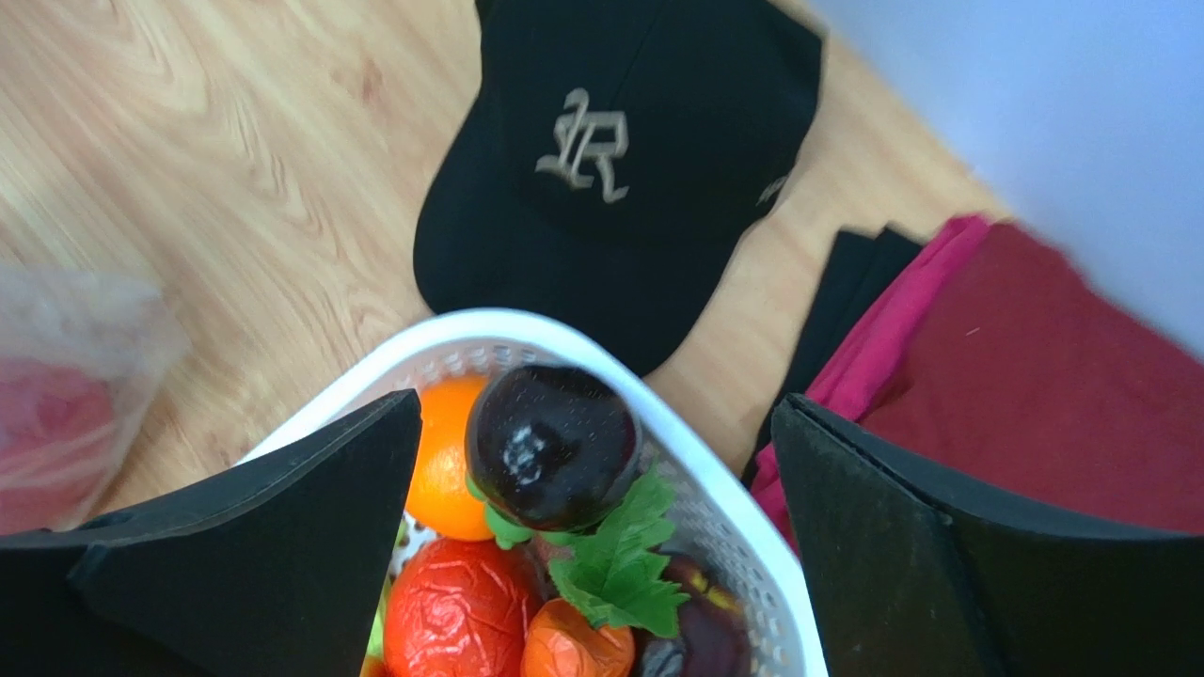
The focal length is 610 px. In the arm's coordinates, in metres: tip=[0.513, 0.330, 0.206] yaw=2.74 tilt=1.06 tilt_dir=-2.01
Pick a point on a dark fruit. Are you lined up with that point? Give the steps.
Dark fruit: pixel (548, 440)
Where the gripper would land if it went straight down: (581, 417)
Error right in the image ≈ -0.011 m
Error up in the image ≈ -0.008 m
Image right, in the arm's axes = (cos(yaw), sin(yaw)) = (cos(2.74), sin(2.74)) = (-0.920, 0.391)
Image up, in the arm's axes = (-sin(yaw), cos(yaw)) = (-0.391, -0.920)
Move = error right × image right + error up × image up = -0.011 × (-0.920, 0.391) + (-0.008) × (-0.391, -0.920) = (0.013, 0.003) m
New position = tip + move = (0.513, 0.330) + (0.013, 0.003) = (0.526, 0.333) m
Length of the move = √(0.013² + 0.003²) = 0.013 m
Lined up (within 0.02 m)? 0.013 < 0.02, so yes
